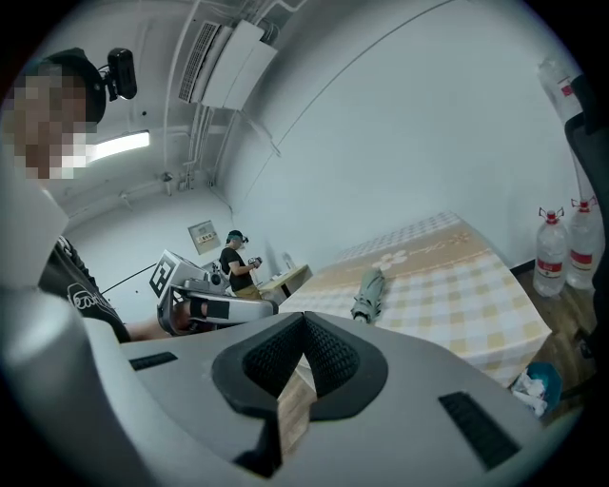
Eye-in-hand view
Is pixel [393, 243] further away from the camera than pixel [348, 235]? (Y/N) N
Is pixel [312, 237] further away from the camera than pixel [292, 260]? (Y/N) N
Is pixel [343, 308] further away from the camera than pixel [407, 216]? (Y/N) N
